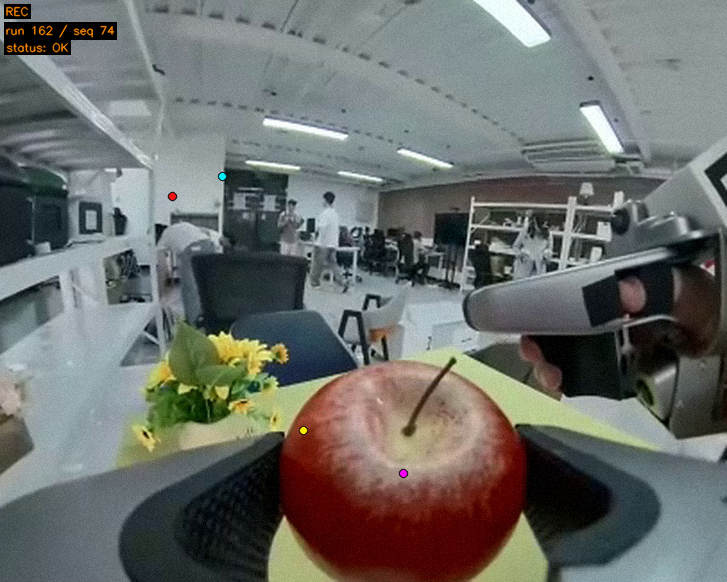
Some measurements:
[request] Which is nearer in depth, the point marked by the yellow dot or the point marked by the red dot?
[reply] the point marked by the yellow dot
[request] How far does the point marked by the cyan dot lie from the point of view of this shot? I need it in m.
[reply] 4.72m
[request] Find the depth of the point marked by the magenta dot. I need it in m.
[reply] 0.05m
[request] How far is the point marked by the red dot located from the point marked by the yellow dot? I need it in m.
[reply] 5.75m
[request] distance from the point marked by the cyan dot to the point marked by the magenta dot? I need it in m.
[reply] 5.82m
